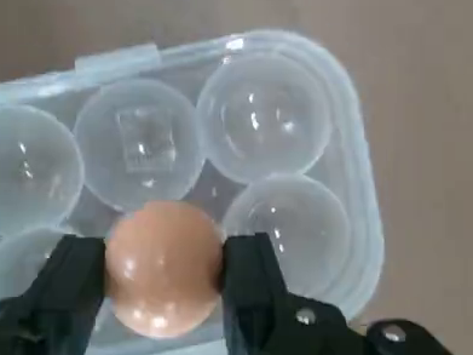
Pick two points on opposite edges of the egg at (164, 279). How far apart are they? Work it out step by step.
True span ≈ 3.6 cm
Endpoints: (164, 201), (164, 337)
Span in pixels = 337 - 201 = 136 px
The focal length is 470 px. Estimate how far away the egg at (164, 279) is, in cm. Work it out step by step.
Depth = focal length × true span / span in pixels = 470 × 3.6 / 136 = 12.4 cm
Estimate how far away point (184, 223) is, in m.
0.129
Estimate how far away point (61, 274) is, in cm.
11.3
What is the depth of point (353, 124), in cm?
16.4
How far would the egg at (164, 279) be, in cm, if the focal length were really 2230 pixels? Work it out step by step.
Depth = focal length × true span / span in pixels = 2230 × 3.6 / 136 = 59.0 cm
